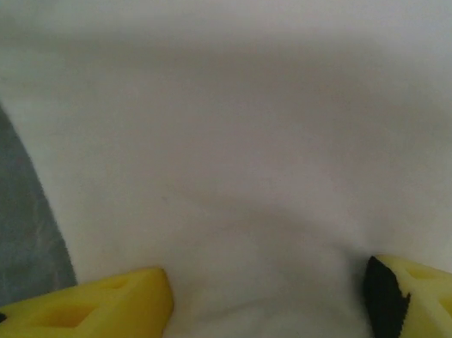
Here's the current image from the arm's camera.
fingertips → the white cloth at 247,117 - 4.4 cm.
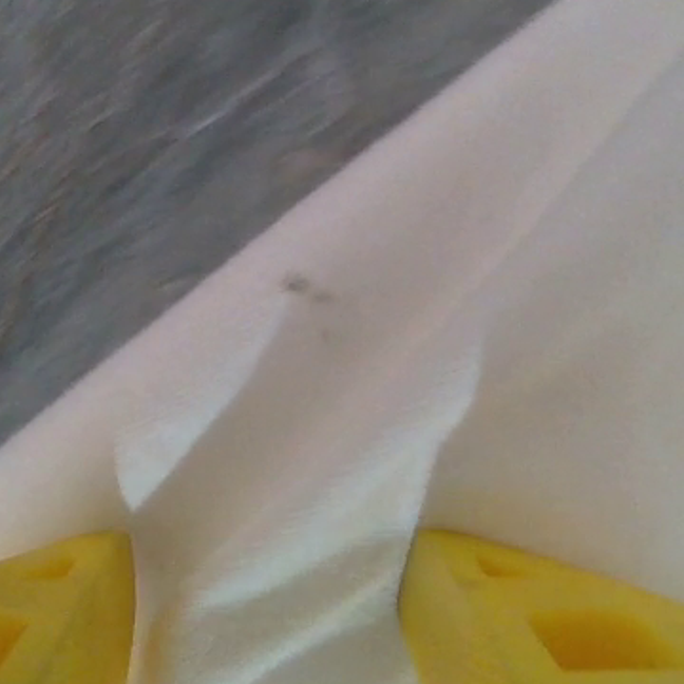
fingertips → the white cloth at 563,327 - 4.6 cm.
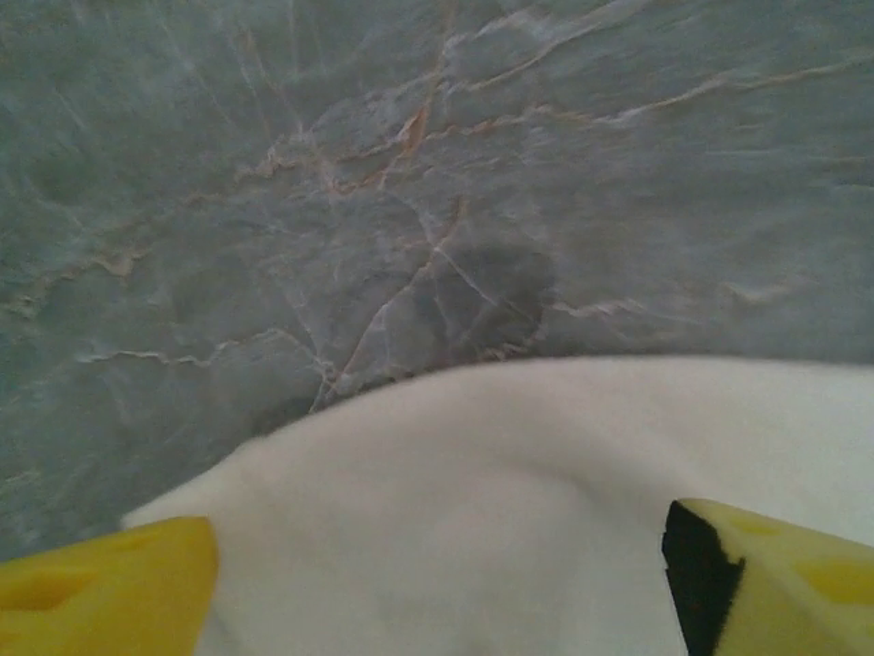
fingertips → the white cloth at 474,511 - 1.9 cm.
